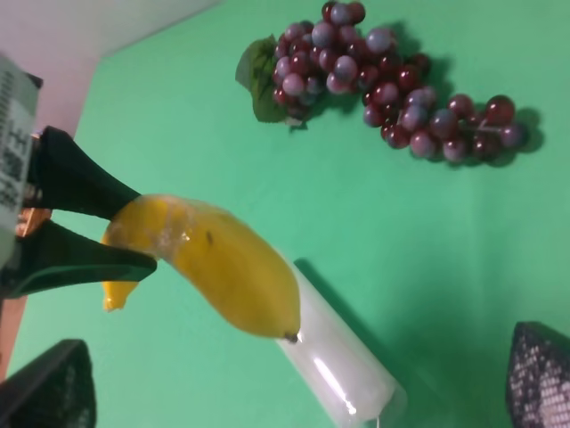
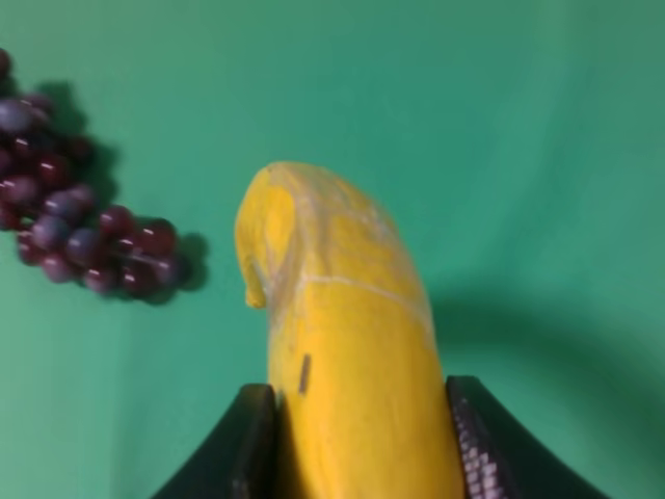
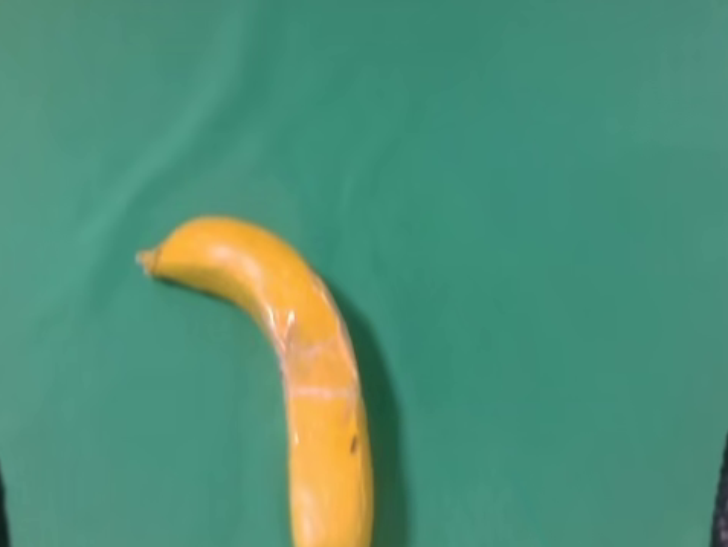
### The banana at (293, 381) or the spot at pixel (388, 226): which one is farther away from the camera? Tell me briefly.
The spot at pixel (388, 226) is deeper.

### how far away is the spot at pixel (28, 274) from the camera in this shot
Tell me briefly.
43.2 centimetres.

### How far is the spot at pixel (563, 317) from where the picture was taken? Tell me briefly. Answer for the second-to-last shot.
27.8 centimetres from the camera.

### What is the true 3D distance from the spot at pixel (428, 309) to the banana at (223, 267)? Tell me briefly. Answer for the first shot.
About 19.3 centimetres apart.

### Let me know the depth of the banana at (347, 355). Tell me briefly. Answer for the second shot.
Close to 9.7 centimetres.

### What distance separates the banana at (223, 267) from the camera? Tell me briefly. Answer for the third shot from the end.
I'd estimate 21.0 centimetres.

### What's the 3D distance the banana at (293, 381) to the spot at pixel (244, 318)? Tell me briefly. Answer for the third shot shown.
approx 6.0 centimetres

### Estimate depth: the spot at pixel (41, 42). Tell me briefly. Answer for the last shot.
Maybe 53.4 centimetres.

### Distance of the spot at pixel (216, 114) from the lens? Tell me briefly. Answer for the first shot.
That's 60.0 centimetres.

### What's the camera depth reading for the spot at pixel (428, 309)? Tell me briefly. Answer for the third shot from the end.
Its depth is about 35.6 centimetres.

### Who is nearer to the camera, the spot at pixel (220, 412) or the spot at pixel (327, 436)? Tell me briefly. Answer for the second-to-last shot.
The spot at pixel (327, 436), by the look of it.

